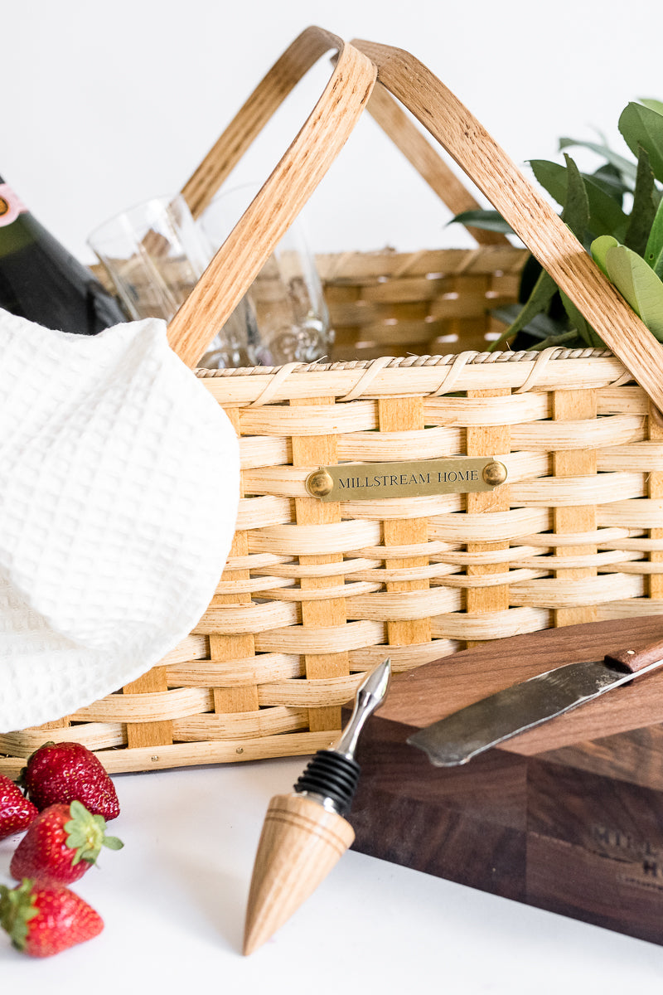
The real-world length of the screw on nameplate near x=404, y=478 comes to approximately 3.5 inches.
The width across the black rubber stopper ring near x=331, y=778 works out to 0.8 inches.
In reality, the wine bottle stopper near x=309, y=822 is 1.3 inches wide.
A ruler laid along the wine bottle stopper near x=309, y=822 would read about 4.7 inches.
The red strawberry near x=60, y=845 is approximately 1.2 inches in width.
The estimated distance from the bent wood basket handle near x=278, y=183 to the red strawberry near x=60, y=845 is 11.1 inches.
